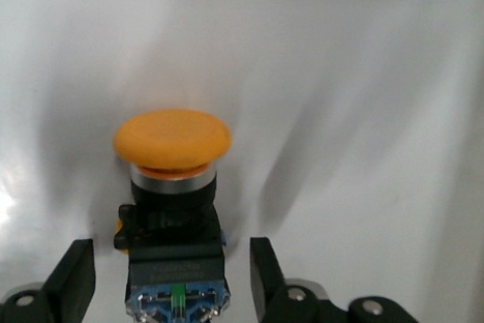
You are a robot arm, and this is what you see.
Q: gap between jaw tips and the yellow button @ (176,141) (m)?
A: 0.058 metres
